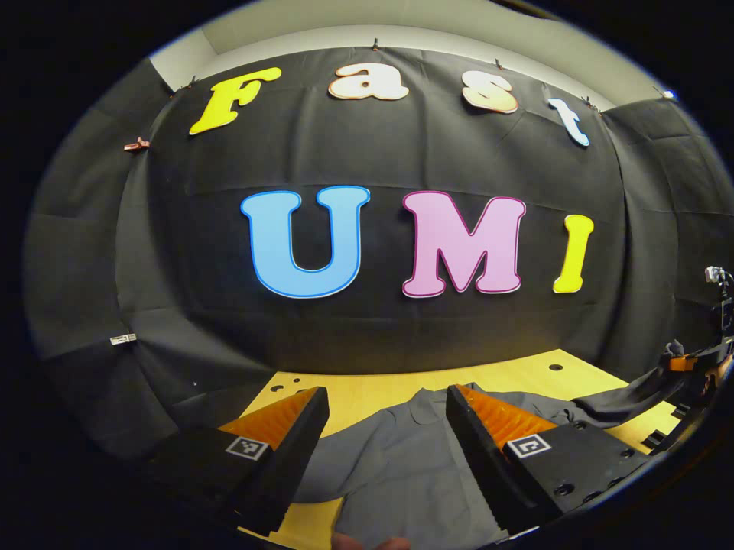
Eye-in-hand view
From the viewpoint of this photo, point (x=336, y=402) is 23.3 inches away.
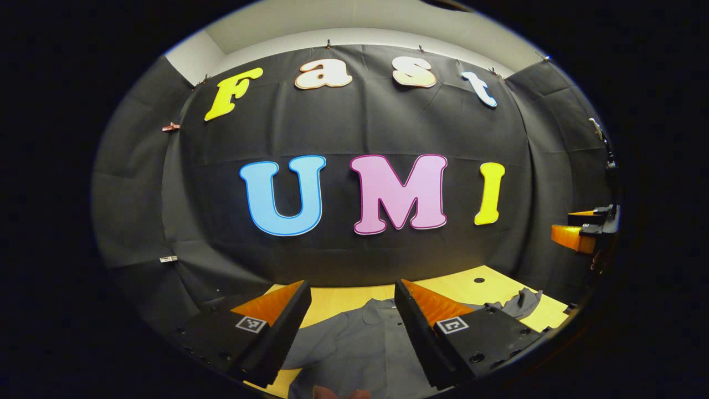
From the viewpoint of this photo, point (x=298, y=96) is 21.9 inches away.
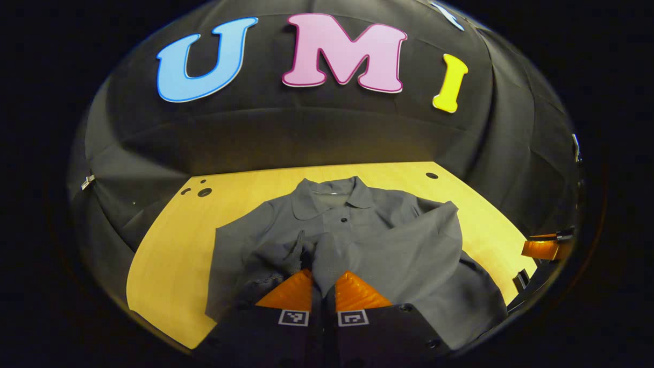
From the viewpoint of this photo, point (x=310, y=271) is 5.1 inches away.
